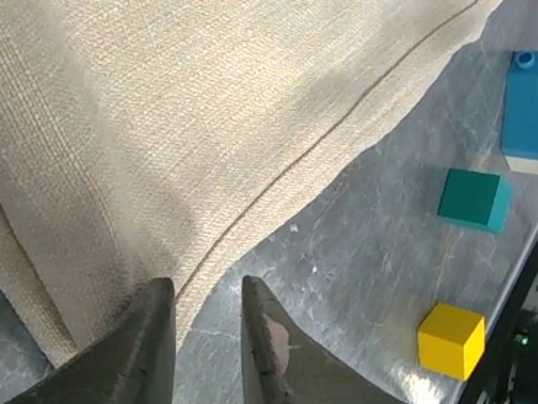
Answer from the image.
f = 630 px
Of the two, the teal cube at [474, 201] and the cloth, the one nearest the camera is the cloth.
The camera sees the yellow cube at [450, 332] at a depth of 31.8 centimeters.
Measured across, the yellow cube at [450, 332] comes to 3.5 centimeters.
